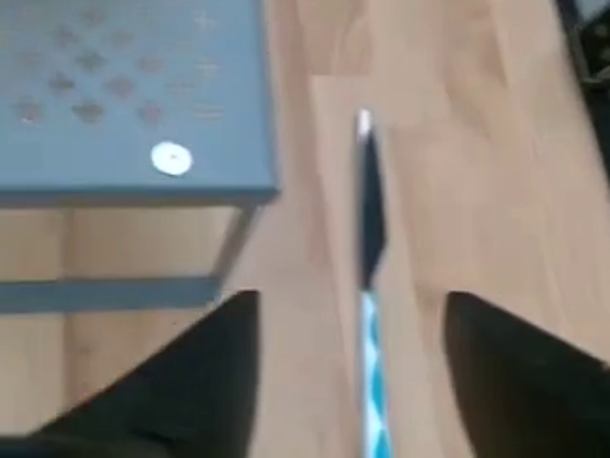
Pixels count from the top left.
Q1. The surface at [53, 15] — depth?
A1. 170 millimetres.

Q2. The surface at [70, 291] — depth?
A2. 295 millimetres.

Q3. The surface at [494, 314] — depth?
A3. 94 millimetres.

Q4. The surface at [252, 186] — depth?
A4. 170 millimetres.

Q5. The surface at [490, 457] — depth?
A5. 88 millimetres.

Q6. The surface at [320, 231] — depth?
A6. 337 millimetres.

